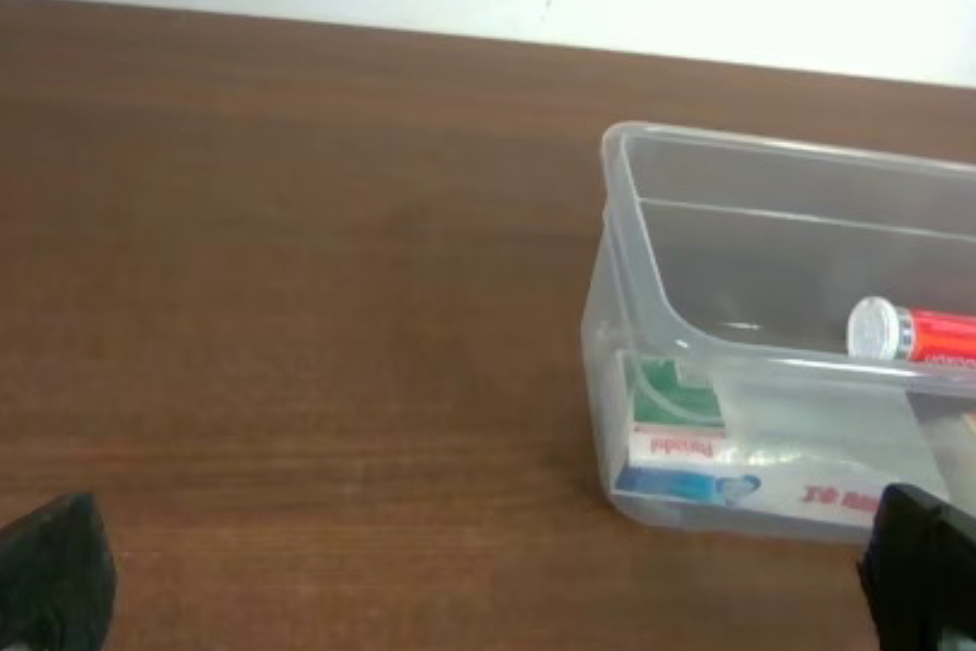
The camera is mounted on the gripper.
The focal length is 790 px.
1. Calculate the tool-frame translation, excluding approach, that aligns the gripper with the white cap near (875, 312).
174 mm right / 109 mm down.
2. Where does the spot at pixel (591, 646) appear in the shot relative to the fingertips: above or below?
Below.
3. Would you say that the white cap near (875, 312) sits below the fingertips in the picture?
No.
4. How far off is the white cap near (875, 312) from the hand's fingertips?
Approx. 315 mm.
